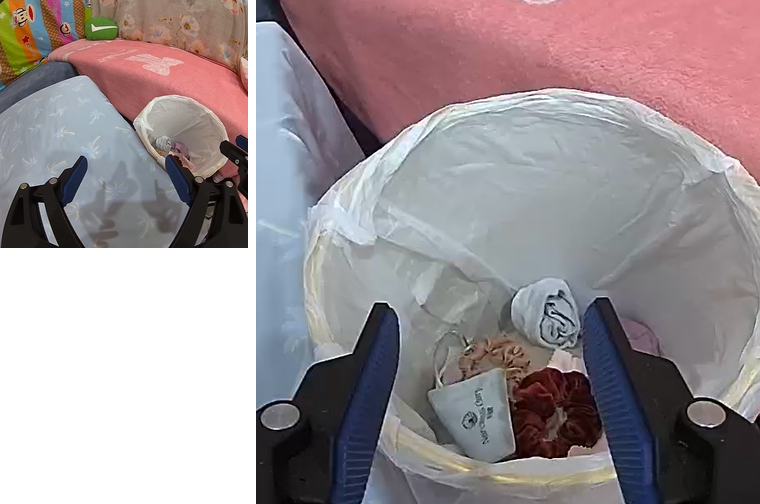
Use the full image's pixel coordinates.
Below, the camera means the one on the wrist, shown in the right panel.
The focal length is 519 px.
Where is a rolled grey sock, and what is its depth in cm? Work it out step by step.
Position in the image: (546, 313)
Edge pixels: (531, 283), (561, 349)
Apparent size = sqrt((561 - 531)^2 + (349 - 283)^2) = 72 px
Real size ≈ 6.0 cm
Distance from the camera = focal length * real size / apparent size = 519 * 6.0 / 72 = 43.2 cm
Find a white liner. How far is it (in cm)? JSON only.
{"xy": [655, 209], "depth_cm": 34.1}
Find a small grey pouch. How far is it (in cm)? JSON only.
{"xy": [475, 413], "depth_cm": 34.4}
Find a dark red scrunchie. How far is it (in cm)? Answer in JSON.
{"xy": [559, 409], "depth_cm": 35.1}
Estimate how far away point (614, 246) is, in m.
0.392
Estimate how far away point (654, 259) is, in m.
0.364
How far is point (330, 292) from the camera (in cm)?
25.0
